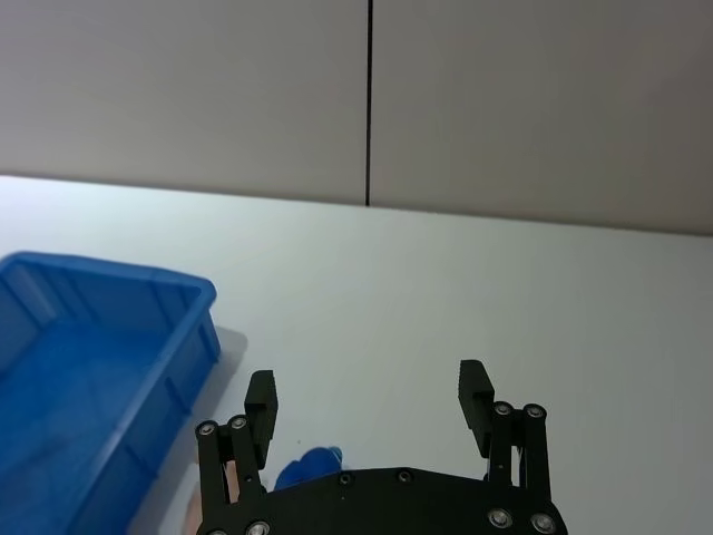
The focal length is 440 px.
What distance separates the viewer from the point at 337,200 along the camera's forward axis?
0.520 meters

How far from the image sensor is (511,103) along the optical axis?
41.5 cm

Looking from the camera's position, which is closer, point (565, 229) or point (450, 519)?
point (450, 519)

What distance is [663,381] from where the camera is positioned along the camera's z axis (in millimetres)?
345

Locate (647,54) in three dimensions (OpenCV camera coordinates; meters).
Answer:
(0.249, -0.182, 0.368)

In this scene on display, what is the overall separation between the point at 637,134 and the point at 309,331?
1.185 ft

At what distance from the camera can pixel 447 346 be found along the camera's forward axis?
1.214ft

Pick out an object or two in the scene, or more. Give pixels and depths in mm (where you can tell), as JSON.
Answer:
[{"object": "blue duck doll", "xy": [312, 466]}, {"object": "box", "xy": [100, 379], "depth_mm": 338}]

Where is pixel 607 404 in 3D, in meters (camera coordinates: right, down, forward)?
(0.193, 0.103, 0.331)

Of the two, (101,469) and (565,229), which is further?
(565,229)

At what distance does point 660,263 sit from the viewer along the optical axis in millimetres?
441

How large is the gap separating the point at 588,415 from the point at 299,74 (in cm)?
38.9

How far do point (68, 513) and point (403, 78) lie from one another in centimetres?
40.6

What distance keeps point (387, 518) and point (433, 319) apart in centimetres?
29.8

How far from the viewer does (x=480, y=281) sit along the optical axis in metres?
0.424

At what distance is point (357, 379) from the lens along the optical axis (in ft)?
1.135

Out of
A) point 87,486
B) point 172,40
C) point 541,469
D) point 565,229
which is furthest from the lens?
point 565,229

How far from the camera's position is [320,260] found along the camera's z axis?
445 millimetres
